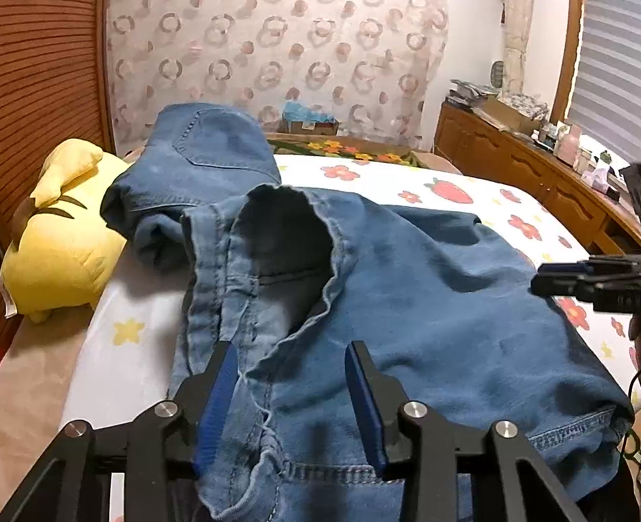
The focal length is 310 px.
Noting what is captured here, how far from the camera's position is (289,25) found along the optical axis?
1.551 meters

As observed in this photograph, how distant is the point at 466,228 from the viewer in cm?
23.0

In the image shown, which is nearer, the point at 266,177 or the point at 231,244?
the point at 231,244

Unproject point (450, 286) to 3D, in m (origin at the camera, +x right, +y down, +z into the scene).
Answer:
(0.081, 0.015, 0.187)

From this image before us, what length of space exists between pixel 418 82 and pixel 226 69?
127.3 cm

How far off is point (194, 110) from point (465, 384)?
1.368ft

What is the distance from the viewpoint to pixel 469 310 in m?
0.171

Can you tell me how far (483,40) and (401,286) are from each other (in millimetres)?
2551

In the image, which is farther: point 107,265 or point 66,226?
point 107,265

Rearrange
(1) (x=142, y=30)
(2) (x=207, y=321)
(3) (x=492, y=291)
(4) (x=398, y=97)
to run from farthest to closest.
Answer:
(4) (x=398, y=97) → (1) (x=142, y=30) → (3) (x=492, y=291) → (2) (x=207, y=321)

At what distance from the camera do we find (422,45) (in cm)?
170.7

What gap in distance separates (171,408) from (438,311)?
145 millimetres

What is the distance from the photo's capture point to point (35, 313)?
373mm

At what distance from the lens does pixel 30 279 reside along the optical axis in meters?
0.313

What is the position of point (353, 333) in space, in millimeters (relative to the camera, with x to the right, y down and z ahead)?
(16, 35, 149)

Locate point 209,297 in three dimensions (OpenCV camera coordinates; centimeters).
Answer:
(-5.1, 1.7, 13.9)

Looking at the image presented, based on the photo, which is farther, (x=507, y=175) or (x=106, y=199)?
(x=507, y=175)

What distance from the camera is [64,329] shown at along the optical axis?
38.9 cm

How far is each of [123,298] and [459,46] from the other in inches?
98.18

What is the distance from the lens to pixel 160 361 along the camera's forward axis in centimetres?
17.0

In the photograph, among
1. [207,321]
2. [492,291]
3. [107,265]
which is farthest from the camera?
[107,265]

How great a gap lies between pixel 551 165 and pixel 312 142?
121.2 centimetres

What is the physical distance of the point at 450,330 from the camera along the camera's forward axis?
156 mm
